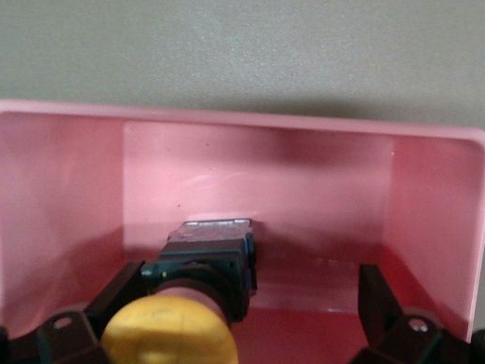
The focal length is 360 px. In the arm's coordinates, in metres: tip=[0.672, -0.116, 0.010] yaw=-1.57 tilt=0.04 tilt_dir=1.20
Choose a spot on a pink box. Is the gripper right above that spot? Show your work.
Pink box: at (445, 197)
Where the gripper would land: (256, 273)
Gap right in the picture ≈ 0.071 m
Gap up in the picture ≈ 0.042 m
Picture right, in the arm's axes = (cos(yaw), sin(yaw)) = (cos(-1.57), sin(-1.57)) = (0.001, -1.000)
Picture up, in the arm's axes = (-sin(yaw), cos(yaw)) = (1.000, 0.001)
Move = gap right · picture right + gap up · picture up = 0.071 · (0.001, -1.000) + 0.042 · (1.000, 0.001) = (0.042, -0.071) m
Target = tip + move = (0.672, -0.116) + (0.042, -0.071) = (0.714, -0.187) m
Distance to move = √(0.042² + (-0.071)²) = 0.082 m
Lined up (within 0.02 m)? 0.082 ≥ 0.02, so no
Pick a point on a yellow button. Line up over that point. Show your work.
Yellow button: at (170, 335)
Where the gripper would land: (256, 273)
Gap right in the picture ≈ -0.017 m
Gap up in the picture ≈ 0.013 m (measured parallel to the ground, though from here the point appears below the landing spot)
Picture right, in the arm's axes = (cos(yaw), sin(yaw)) = (cos(-1.57), sin(-1.57)) = (0.001, -1.000)
Picture up, in the arm's axes = (-sin(yaw), cos(yaw)) = (1.000, 0.001)
Move = gap right · picture right + gap up · picture up = -0.017 · (0.001, -1.000) + 0.013 · (1.000, 0.001) = (0.013, 0.017) m
Target = tip + move = (0.672, -0.116) + (0.013, 0.017) = (0.685, -0.099) m
Distance to move = √(0.013² + 0.017²) = 0.021 m
Lined up to begin with (within 0.02 m)? 0.021 ≥ 0.02, so no
